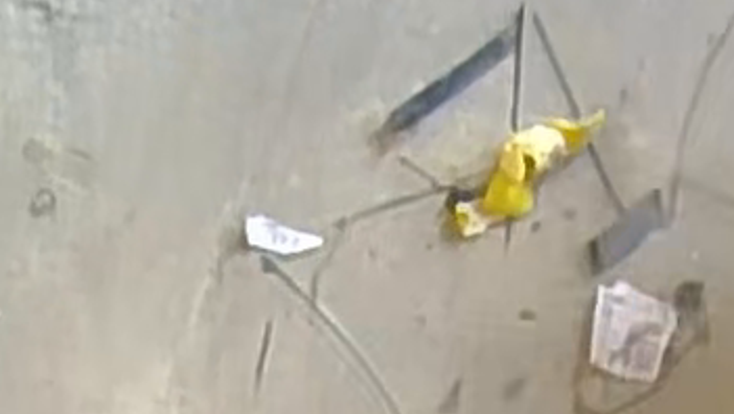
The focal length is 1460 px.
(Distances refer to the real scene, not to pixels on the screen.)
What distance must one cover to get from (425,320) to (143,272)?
0.20 m

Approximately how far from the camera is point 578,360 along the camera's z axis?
1.06 meters

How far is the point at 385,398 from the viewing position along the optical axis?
3.500 ft

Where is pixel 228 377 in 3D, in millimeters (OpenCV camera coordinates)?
(-97, 121, 1064)

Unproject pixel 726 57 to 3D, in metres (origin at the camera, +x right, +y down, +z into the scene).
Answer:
(0.267, -0.111, 1.067)

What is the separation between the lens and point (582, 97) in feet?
3.49

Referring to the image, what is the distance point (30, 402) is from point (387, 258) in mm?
269

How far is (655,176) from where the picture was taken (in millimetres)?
1058

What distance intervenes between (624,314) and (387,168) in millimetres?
203

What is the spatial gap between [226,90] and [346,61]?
0.09 metres

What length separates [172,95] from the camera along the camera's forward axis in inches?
42.13

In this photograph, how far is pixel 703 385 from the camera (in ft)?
3.46

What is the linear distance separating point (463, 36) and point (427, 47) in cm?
2.7

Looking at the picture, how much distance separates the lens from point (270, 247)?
1063 mm

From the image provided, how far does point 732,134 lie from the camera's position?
1.06 m

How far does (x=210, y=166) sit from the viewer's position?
1064mm

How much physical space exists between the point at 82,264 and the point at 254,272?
0.12 metres

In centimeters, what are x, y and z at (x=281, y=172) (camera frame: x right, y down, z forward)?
(-6.1, -2.5, 106.6)
